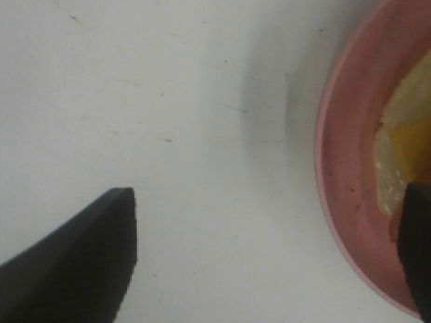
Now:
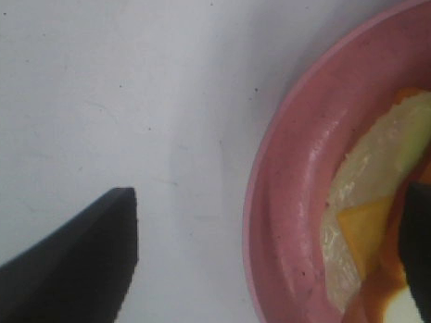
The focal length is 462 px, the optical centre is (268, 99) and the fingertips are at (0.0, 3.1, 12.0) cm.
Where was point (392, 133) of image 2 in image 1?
out of view
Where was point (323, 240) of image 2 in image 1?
[376, 155]
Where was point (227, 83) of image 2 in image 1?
[296, 24]
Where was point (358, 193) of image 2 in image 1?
[408, 113]
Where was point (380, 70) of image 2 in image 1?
[428, 14]
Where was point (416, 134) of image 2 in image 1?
out of view
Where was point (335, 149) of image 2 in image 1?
[388, 81]
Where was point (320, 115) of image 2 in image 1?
[377, 51]
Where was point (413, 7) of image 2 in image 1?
out of view
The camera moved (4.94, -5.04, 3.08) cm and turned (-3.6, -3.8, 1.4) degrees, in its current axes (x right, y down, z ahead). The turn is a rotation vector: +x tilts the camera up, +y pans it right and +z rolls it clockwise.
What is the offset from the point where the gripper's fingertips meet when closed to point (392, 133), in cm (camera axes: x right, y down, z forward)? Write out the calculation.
In image 1: out of view, so can't triangulate
Estimated depth ≈ 19.8 cm
Right of the camera = (x − centre x) × depth / focal length = (392 − 268) × 19.8 / 462 = 5.3 cm
Down from the camera = (y − centre y) × depth / focal length = (133 − 99) × 19.8 / 462 = 1.5 cm
From the fingertips = (right, down, depth) − fingertips = (5.3, 1.5, 19.8) − (0.0, 3.1, 12.0) = (5.3, -1.6, 7.8) cm
Is that point where the fingertips would close? no
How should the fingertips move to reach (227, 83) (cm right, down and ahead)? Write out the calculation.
In image 1: (296, 24)
Lens distortion: small
With the camera's turn undone = (296, 24) rotated by (3.6, 3.8, -1.4) degrees = (325, -8)
Shift in x = 325 − 227 = 98 px
Pixels from centre = 325 − 268 = 57 px
Depth = (focal length × move right − pixels from centre × move ahead) / shift = (462 × 4.94 − 57 × 3.08) / 98 = (2282.28 − 175.56) / 98 = 2106.72 / 98 = 21.5 cm
Right of the camera = (x − centre x) × depth / focal length = (227 − 268) × 21.5 / 462 = -1.9 cm
Down from the camera = (y − centre y) × depth / focal length = (83 − 99) × 21.5 / 462 = -0.7 cm
From the fingertips = (right, down, depth) − fingertips = (-1.9, -0.7, 21.5) − (0.0, 3.1, 12.0) = (-1.9, -3.8, 9.5) cm
Is that point where the fingertips would close? no
